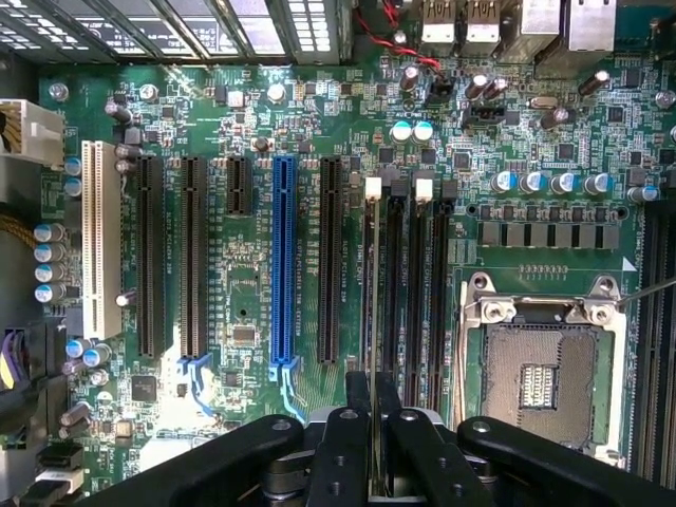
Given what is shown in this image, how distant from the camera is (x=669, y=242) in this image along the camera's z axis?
18.2cm

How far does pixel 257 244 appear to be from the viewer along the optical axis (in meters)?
0.191

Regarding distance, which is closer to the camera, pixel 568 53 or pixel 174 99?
pixel 568 53

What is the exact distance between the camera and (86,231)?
17.8 cm

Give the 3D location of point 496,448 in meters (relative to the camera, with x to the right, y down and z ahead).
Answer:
(0.037, 0.044, 0.095)

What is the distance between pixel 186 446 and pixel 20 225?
0.126 m

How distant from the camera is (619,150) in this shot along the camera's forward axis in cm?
18.2

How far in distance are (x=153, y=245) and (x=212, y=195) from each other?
34mm

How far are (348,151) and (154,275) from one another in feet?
0.338

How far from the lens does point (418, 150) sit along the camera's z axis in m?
0.186

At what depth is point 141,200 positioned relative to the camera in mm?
183

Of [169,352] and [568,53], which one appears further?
[169,352]

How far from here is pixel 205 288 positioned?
0.192 metres

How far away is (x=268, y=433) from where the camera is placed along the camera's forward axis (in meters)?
0.097

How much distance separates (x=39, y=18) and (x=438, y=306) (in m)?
0.192

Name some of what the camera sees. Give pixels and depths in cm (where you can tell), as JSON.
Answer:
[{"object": "motherboard", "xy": [265, 286], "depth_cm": 19.2}, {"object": "open processor socket", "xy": [539, 370], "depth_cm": 18.7}, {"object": "ram", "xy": [374, 350]}]

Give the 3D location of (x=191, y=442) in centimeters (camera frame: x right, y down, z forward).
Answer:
(-6.9, 8.7, 19.6)
